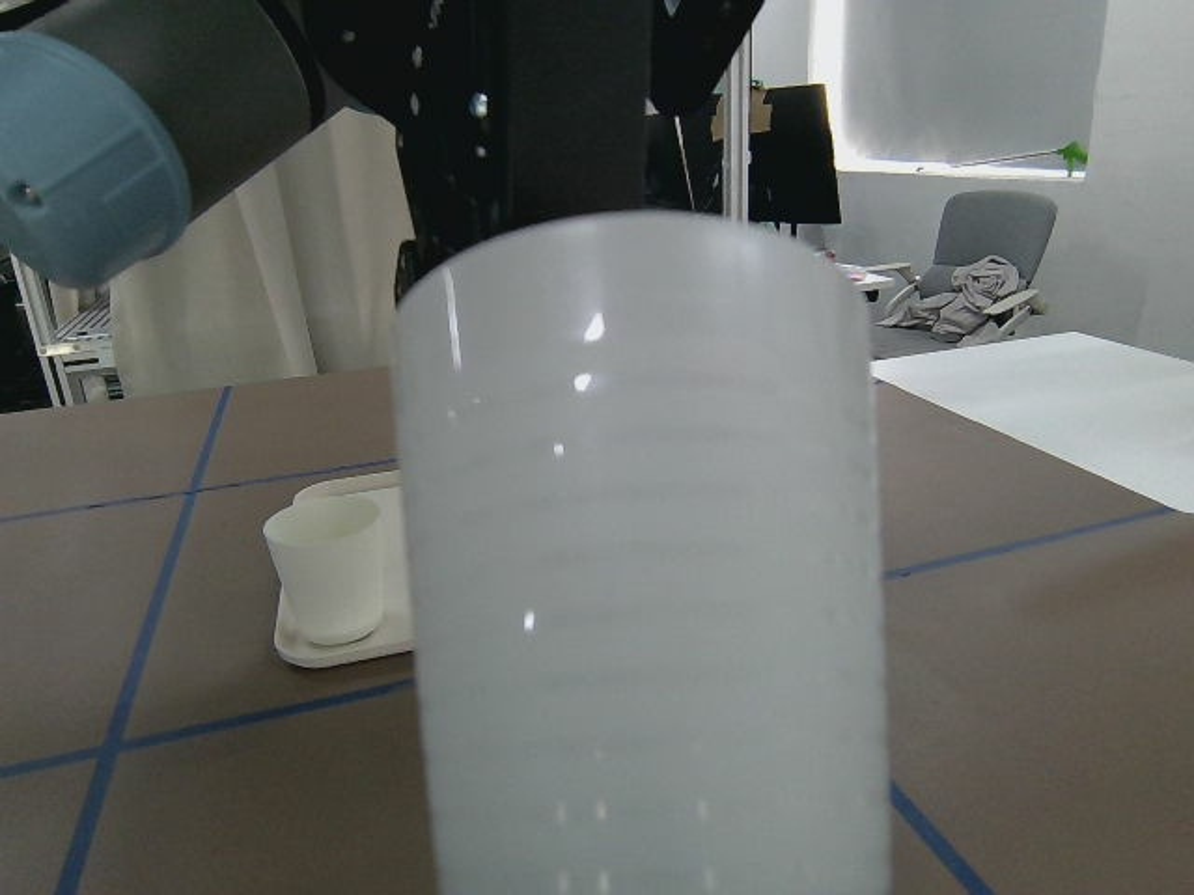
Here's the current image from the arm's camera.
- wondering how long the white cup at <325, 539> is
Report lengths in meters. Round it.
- 0.10 meters
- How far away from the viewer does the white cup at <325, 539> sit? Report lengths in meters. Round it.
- 0.60 meters
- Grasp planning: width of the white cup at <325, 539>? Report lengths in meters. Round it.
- 0.07 meters
